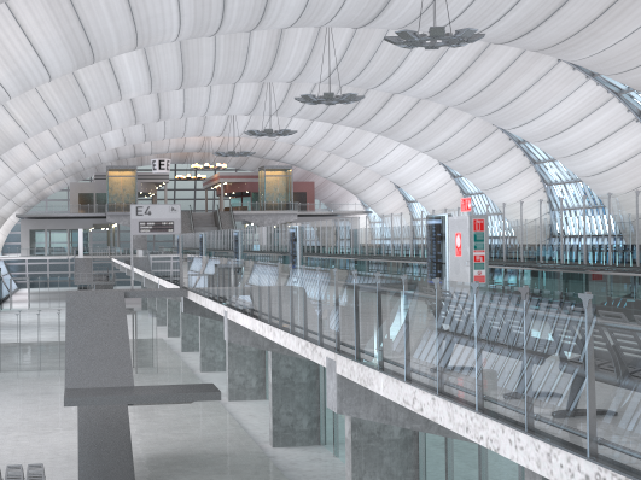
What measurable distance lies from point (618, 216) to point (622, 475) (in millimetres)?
13246

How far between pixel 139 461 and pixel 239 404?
37.9ft

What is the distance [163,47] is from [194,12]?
50.7 feet

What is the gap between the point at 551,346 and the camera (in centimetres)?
740

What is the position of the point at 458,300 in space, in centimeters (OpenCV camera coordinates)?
(117, 52, 917)

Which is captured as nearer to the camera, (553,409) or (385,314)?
(553,409)

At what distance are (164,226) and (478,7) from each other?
23058mm

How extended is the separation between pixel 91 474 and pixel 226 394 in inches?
710

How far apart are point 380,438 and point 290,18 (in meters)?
29.9

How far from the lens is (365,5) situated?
49.0 meters

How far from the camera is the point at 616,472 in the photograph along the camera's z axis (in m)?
6.53

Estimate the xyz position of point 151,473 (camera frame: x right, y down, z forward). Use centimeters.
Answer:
(-469, 647, 2955)

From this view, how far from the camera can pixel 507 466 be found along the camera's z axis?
19.4 metres

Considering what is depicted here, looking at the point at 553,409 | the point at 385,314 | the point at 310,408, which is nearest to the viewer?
the point at 553,409

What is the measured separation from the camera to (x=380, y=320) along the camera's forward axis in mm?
11497

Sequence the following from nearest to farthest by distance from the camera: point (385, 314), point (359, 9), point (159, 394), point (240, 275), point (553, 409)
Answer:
point (553, 409) < point (385, 314) < point (240, 275) < point (159, 394) < point (359, 9)

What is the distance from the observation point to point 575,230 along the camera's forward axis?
68.3 ft

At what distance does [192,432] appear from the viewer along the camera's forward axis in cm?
3586

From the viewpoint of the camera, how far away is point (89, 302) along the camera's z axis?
30.4 meters

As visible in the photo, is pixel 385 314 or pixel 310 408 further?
pixel 310 408

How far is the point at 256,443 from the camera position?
34386mm

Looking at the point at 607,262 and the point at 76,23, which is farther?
the point at 76,23

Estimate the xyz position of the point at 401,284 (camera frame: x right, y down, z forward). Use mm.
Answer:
(805, 440, 10750)
